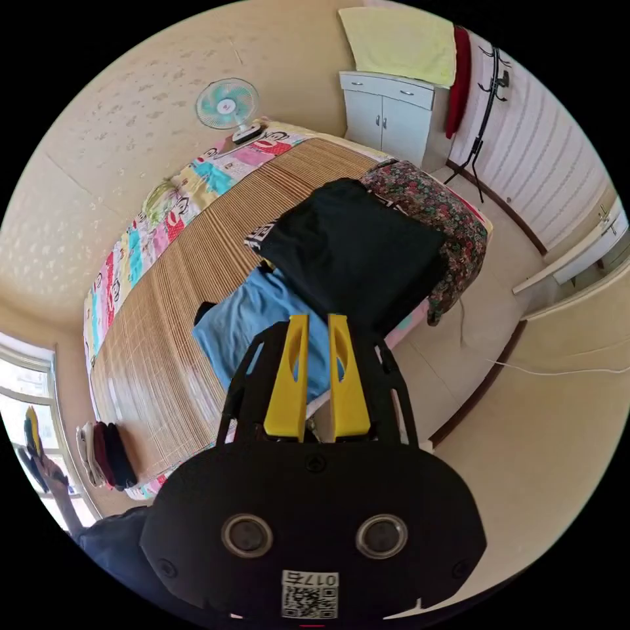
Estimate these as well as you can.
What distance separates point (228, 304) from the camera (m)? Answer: 0.371 m.
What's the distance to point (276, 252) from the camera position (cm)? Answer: 28.9 cm.
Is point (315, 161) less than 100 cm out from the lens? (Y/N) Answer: Y.
